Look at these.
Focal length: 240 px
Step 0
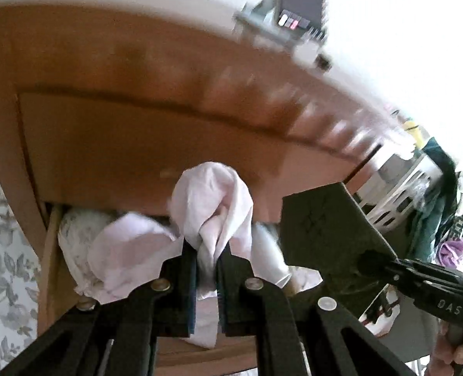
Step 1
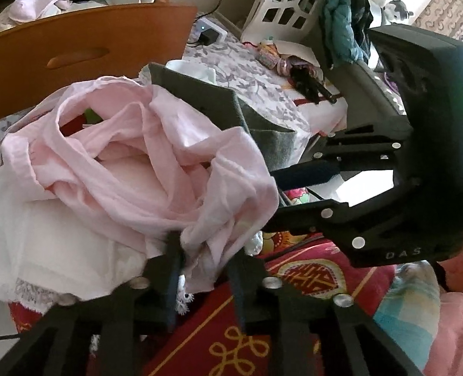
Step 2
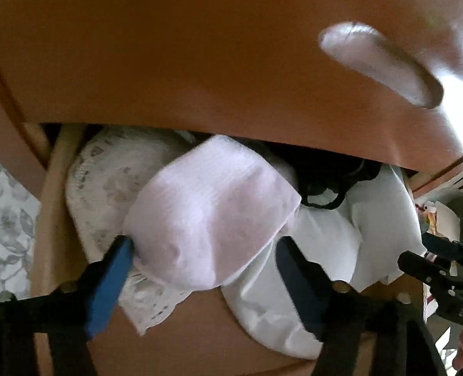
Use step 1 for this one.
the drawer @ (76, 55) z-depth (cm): 25.0
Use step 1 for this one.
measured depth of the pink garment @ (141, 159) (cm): 13.6
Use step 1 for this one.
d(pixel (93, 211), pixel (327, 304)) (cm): 11.7
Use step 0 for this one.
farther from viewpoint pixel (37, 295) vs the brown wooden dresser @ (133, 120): pixel (37, 295)
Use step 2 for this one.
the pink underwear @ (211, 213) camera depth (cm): 12.8
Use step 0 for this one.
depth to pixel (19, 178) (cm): 16.8
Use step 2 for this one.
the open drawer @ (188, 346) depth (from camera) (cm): 15.8
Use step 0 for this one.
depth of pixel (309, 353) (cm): 6.4
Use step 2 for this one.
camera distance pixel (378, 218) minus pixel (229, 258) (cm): 6.5
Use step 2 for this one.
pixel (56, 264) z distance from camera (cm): 11.2
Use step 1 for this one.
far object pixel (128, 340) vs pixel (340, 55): pixel (340, 55)
